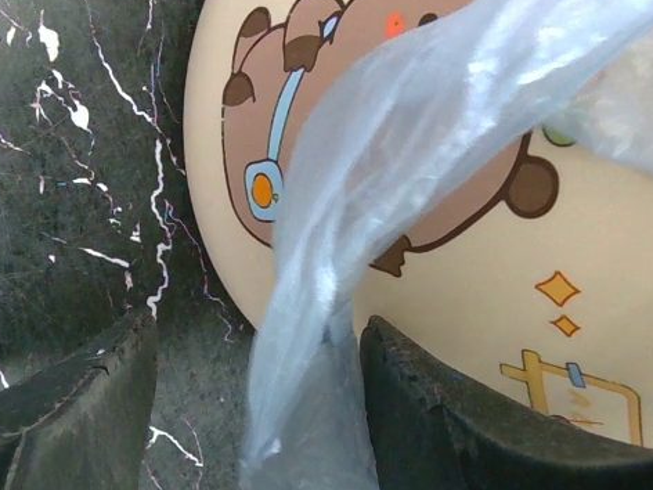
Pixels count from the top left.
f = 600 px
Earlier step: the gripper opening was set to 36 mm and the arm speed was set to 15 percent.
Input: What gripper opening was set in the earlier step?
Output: The gripper opening was set to 36 mm.
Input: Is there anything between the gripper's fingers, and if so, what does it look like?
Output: Yes, a twisted, see-through pale blue sheet passes between the fingers, touching at least the right one.
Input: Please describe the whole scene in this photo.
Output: A crumpled, pale blue translucent item stretches from between two dark gripper fingers toward the upper right. Beneath it is a rounded cream surface printed with a brown cartoon animal and small orange diamond-shaped stars. To the left is a dark surface with white marble-like veins.
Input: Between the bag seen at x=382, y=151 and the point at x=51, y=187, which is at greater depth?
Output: the point at x=51, y=187
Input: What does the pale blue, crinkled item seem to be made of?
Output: Thin, flexible plastic film
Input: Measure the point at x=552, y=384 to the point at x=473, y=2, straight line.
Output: 7.4cm
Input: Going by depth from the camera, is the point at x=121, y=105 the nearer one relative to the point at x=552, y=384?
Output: no
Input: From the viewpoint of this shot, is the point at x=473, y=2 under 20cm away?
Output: yes
